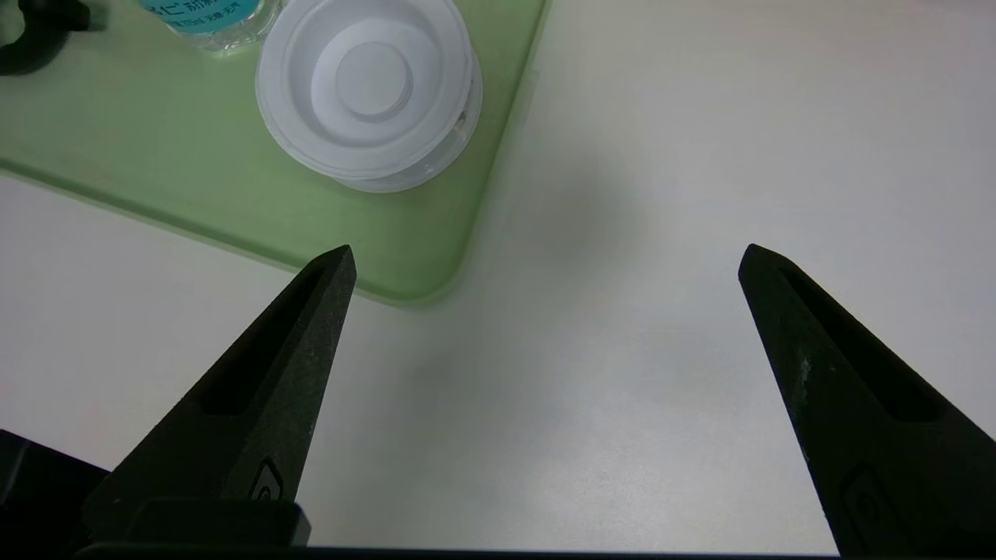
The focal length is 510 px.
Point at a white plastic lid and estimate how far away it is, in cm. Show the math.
Position in the image: (364, 72)
Endpoints: (257, 89), (469, 89)
Size in pixels = 469 - 257 = 212 px
Physical size: about 10.3 cm
Distance = focal length * physical size / size in pixels = 510 * 10.3 / 212 = 24.8 cm
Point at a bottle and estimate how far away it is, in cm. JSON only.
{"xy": [222, 24], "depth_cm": 25.6}
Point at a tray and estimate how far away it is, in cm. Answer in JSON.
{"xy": [133, 131], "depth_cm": 28.5}
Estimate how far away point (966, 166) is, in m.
0.25
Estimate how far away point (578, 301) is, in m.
0.26
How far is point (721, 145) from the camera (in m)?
0.26
